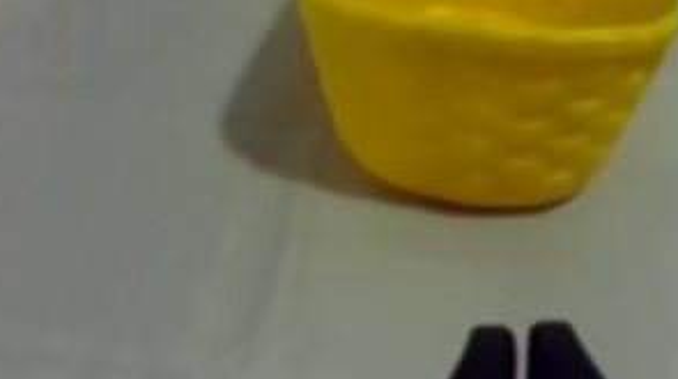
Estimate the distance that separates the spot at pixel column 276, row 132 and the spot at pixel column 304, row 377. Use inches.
7.1 inches.
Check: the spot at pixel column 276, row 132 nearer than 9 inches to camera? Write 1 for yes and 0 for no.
0
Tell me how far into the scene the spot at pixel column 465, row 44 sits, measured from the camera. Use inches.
15.1 inches.
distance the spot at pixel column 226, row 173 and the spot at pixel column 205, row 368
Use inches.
5.3 inches.
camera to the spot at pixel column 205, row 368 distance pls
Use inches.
15.0 inches.
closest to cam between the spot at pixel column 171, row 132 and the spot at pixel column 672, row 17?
The spot at pixel column 672, row 17.
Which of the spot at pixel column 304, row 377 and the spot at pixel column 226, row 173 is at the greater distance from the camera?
The spot at pixel column 226, row 173.
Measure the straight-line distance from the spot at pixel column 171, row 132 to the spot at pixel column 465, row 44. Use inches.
8.0 inches.
